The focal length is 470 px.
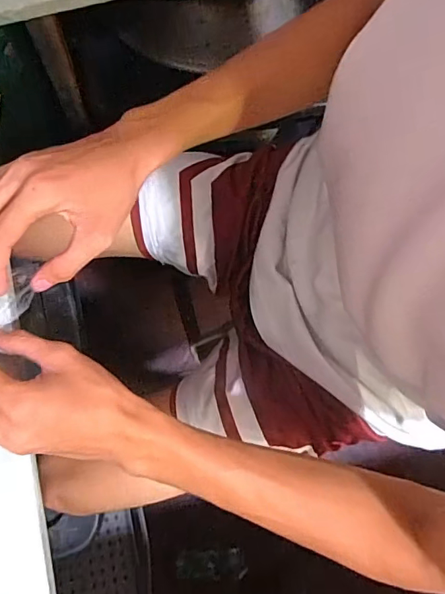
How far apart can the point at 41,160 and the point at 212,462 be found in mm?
254

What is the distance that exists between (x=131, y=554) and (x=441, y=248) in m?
0.907

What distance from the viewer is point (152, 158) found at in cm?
35.8

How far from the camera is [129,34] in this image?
2.167 ft

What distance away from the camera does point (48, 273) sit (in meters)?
0.345

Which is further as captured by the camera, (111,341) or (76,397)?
(111,341)

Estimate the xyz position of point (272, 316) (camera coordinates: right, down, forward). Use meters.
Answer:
(0.051, 0.018, 0.536)

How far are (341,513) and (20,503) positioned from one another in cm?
24.3

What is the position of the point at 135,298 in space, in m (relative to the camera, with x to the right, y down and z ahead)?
(-0.208, -0.001, 1.096)

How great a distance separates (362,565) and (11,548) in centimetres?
26.4

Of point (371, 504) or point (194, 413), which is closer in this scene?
point (371, 504)

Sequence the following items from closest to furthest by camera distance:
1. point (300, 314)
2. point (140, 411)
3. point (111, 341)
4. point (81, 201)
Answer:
point (81, 201)
point (140, 411)
point (300, 314)
point (111, 341)

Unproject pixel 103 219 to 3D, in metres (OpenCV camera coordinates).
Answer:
(-0.090, -0.059, 0.342)

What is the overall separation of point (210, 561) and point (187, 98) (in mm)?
990

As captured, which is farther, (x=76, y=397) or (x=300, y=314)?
(x=300, y=314)

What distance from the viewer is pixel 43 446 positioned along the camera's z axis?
0.335 metres

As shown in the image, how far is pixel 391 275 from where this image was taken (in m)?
0.365

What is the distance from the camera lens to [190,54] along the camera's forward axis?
27.98 inches

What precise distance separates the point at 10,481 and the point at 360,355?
13.55 inches

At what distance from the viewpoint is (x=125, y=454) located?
35.8 cm

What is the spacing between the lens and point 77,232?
0.337m

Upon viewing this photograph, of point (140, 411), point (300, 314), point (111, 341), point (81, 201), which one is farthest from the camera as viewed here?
point (111, 341)

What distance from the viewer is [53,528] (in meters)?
0.664
